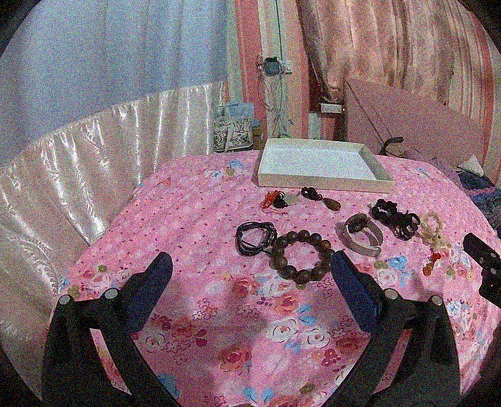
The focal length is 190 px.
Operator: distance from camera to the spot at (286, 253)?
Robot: 28.1 cm.
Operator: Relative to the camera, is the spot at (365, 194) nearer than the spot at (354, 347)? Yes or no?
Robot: No.
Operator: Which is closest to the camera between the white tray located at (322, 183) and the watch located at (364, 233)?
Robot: The watch.
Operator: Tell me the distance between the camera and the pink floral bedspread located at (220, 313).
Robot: 20.8 cm.
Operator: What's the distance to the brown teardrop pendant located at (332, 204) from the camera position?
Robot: 35.9 cm.
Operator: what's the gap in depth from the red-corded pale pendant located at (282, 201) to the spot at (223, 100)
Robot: 82.2 cm.
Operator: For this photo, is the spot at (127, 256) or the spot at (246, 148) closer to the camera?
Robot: The spot at (127, 256).
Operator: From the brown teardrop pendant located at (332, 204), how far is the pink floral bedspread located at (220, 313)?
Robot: 28.3 cm.
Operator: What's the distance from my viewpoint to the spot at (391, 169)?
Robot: 46.1 cm.
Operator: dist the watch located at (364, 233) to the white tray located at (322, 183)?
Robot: 15.2 cm.
